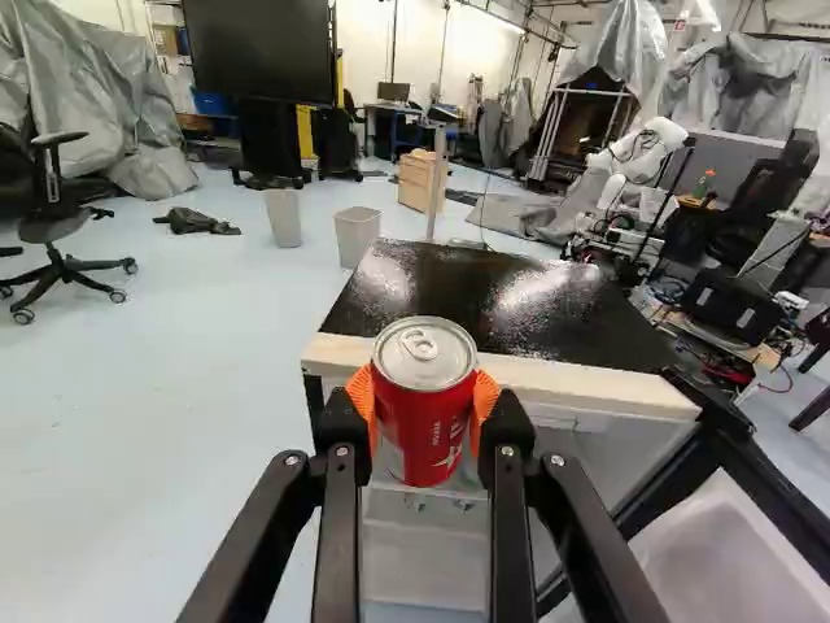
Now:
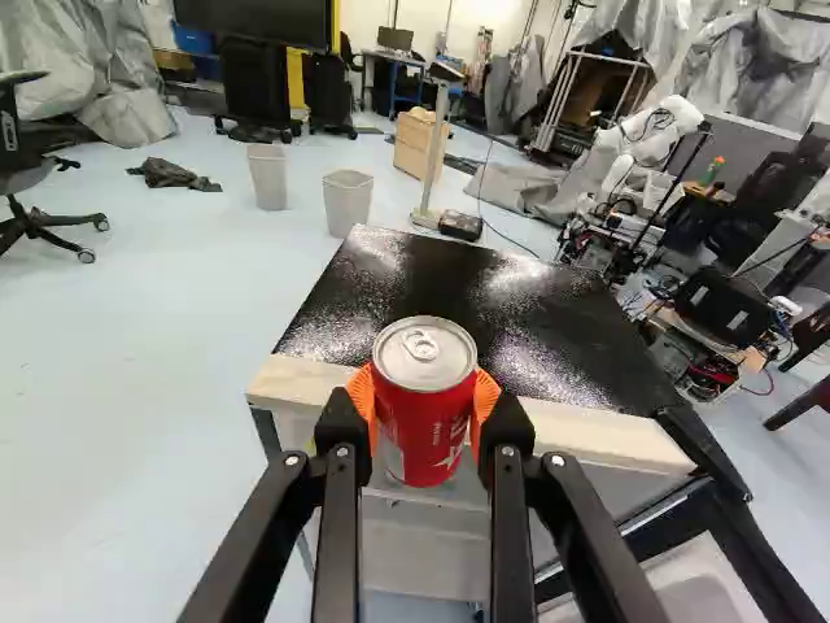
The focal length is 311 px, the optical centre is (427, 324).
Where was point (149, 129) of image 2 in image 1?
[173, 182]
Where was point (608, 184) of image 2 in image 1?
[604, 203]
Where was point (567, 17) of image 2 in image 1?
[551, 59]
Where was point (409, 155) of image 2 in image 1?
[412, 191]
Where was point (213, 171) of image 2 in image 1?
[232, 216]
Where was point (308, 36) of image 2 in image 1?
[315, 94]
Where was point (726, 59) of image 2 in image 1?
[705, 81]
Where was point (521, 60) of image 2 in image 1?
[511, 101]
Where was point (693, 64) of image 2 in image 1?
[673, 88]
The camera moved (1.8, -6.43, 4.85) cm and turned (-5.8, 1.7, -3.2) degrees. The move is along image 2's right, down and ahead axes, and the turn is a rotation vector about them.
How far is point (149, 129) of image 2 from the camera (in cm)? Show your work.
In image 1: (173, 182)
Lens distortion: small
With the camera's turn undone = (173, 182) rotated by (5.8, -1.7, 3.2) degrees = (152, 122)
Shift in y = 122 - 129 = -7 px, too small to triangulate
Depth ≈ 301.8 cm
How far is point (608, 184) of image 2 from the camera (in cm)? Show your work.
In image 1: (604, 203)
Lens distortion: small
With the camera's turn undone = (604, 203) rotated by (5.8, -1.7, 3.2) degrees = (607, 178)
Shift in y = 178 - 184 = -6 px, too small to triangulate
Depth ≈ 208.6 cm
